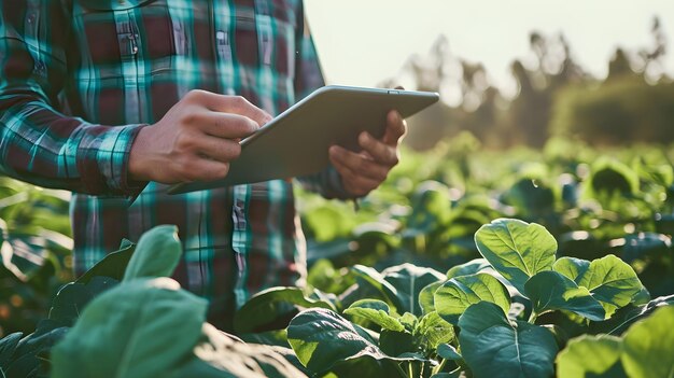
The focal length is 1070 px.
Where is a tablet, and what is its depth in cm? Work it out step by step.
Pixel: (313, 133)
Edge pixels: (171, 193), (436, 94)
Size in pixels = √((436 − 171)² + (193 − 94)²) = 283 px
Real size ≈ 26.0 cm
Distance from the camera = focal length × real size / size in pixels = 1070 × 26.0 / 283 = 98.3 cm
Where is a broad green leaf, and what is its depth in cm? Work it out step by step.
Pixel: (272, 308)
Edge pixels: (234, 320), (331, 304)
Size in pixels = √((331 − 234)² + (320 − 304)²) = 98 px
Real size ≈ 8.3 cm
Distance from the camera = focal length × real size / size in pixels = 1070 × 8.3 / 98 = 90.6 cm
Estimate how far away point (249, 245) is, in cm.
112.9
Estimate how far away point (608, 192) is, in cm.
141.2
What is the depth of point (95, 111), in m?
1.086
